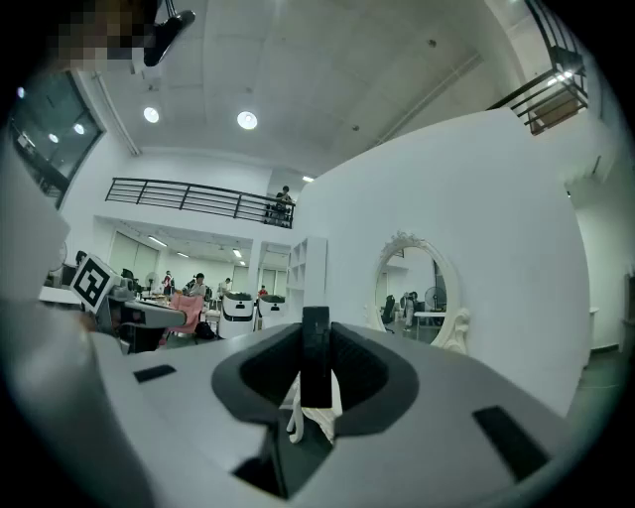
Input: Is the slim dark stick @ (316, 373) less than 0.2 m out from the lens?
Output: Yes.
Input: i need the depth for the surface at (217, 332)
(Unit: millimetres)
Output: Approximately 2359 mm.
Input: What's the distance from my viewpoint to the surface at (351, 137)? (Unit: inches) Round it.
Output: Approximately 159 in.
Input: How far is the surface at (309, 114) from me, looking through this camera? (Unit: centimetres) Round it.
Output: Approximately 338 cm.
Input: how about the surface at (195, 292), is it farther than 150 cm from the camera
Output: Yes.
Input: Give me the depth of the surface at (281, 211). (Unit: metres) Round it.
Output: Approximately 4.11 m.
